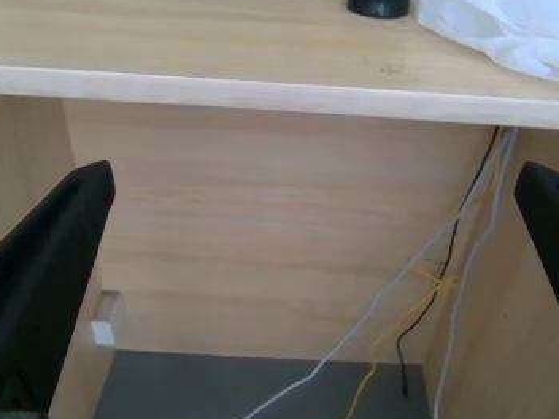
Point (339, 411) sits 111.2 cm from the camera.
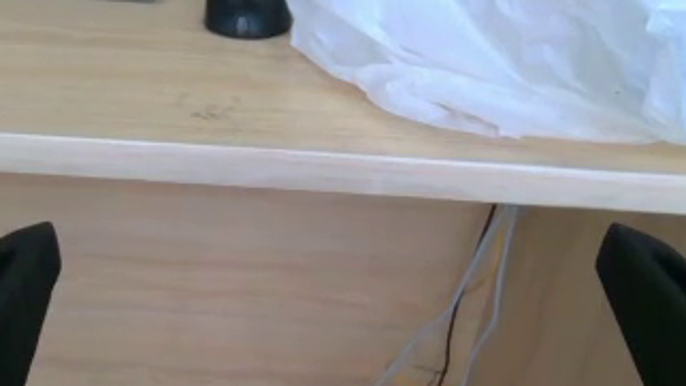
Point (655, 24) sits 24.3 cm from the camera.
